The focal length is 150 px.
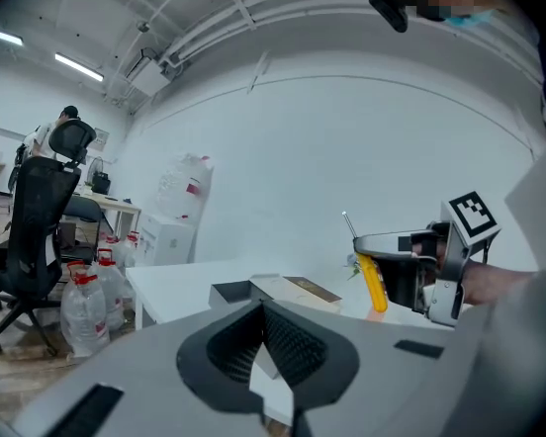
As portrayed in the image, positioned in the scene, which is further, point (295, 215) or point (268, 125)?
point (268, 125)

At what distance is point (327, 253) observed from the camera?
2.261ft

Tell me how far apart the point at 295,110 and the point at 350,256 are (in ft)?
3.114

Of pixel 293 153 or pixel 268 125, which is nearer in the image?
pixel 293 153

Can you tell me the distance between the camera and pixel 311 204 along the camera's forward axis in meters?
0.756

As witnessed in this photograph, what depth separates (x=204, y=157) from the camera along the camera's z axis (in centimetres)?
100.0

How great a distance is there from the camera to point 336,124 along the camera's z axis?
0.768 meters

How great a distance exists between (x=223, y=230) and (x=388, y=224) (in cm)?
92.3

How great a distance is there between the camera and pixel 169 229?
81.8 cm

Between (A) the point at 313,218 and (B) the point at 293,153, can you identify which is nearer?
(A) the point at 313,218

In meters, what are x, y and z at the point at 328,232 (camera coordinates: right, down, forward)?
(0.271, 0.068, 0.703)

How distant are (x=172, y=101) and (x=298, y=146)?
2.498 m

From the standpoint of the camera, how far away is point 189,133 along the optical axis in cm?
130.6

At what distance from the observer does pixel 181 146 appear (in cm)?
132.0

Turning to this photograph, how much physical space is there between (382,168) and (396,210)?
21.5 cm

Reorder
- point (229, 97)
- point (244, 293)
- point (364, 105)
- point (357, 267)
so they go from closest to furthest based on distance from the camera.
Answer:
point (244, 293) < point (357, 267) < point (364, 105) < point (229, 97)

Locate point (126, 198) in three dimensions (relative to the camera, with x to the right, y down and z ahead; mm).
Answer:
(-2466, -375, 1854)

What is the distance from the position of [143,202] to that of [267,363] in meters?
2.127

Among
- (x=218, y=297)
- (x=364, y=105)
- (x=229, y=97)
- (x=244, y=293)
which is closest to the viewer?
(x=218, y=297)

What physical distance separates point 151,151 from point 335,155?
2332 millimetres

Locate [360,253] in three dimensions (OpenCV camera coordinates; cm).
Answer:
(12.7, 5.0, 19.8)

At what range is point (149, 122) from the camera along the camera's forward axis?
80.47 inches

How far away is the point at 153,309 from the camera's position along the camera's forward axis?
0.229 m
